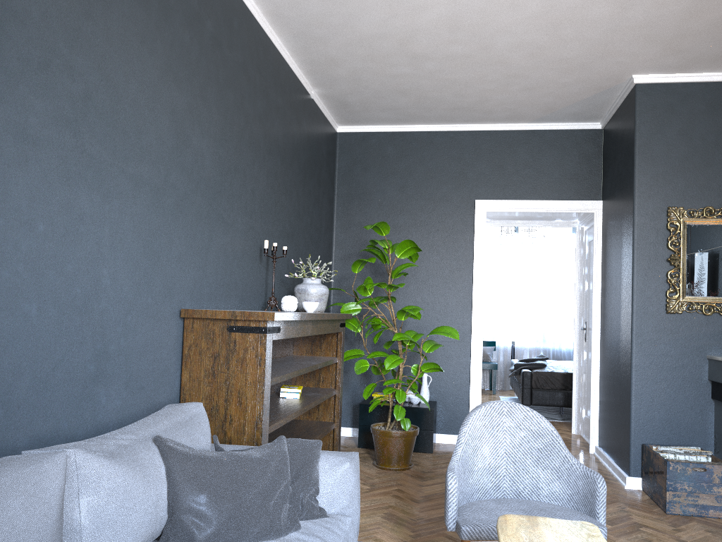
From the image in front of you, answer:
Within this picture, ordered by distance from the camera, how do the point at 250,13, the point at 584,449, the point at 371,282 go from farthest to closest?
the point at 584,449 > the point at 371,282 > the point at 250,13

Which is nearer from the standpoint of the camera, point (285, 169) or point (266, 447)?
point (266, 447)

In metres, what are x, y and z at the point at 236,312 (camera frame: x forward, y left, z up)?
(2.84, 0.57, -0.15)

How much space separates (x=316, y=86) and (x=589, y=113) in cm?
242

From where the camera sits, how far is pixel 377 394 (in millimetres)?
5664

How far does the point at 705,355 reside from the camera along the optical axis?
4445mm

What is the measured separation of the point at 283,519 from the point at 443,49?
3.33 metres

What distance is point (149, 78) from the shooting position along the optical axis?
102 inches

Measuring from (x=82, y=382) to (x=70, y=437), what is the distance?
19 cm

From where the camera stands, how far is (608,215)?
5.43 metres

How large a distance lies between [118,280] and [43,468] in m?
0.99

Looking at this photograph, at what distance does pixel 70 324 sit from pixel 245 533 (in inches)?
35.8

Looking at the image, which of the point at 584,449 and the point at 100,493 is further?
the point at 584,449

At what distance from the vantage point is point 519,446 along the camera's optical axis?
2.74 m

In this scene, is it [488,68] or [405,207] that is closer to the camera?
[488,68]

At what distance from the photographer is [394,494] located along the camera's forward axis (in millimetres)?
4103

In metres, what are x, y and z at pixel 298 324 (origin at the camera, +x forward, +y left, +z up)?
(3.38, 0.34, -0.24)

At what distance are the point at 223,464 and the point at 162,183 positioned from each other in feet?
4.25

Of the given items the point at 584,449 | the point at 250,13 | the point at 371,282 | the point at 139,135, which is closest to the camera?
the point at 139,135

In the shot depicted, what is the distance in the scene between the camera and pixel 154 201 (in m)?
2.66

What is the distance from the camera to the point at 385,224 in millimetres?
4886

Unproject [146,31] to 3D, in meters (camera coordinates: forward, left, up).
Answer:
(2.55, 0.88, 1.02)

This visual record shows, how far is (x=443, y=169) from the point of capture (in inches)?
235
